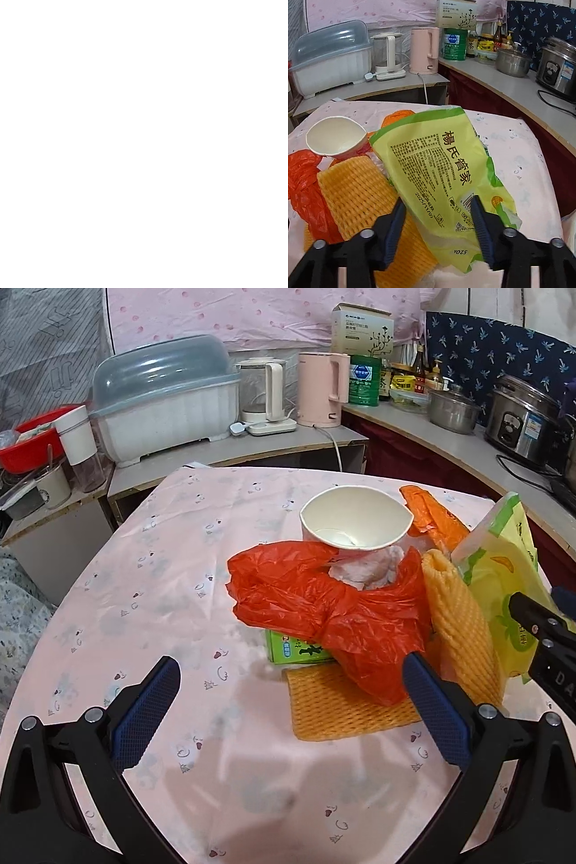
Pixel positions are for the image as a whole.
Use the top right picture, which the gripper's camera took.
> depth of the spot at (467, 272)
12.1 centimeters
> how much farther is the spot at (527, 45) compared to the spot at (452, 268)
73.0 centimeters
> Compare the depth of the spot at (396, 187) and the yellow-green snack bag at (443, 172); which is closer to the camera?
The spot at (396, 187)
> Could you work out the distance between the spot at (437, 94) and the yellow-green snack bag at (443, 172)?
66.6 centimeters
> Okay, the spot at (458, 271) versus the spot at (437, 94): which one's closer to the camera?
The spot at (458, 271)
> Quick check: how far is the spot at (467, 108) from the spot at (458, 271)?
74.7 centimeters
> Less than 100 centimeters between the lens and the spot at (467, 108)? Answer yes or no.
Yes
